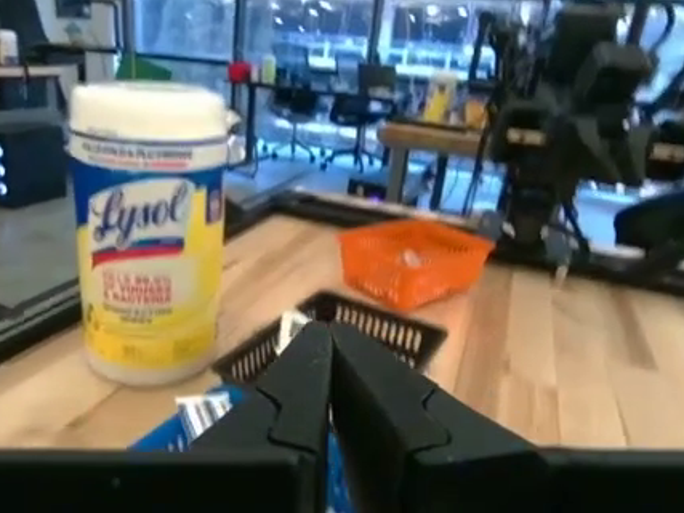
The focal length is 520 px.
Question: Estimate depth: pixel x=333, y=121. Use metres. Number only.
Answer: 4.462

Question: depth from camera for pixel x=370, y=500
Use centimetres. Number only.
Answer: 7.8

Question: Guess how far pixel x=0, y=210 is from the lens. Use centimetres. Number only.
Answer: 322.4

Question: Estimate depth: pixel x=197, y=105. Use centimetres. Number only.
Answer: 34.0

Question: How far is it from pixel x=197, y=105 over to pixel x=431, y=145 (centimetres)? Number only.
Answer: 172.6

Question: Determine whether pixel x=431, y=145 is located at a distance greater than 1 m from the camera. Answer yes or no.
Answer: yes

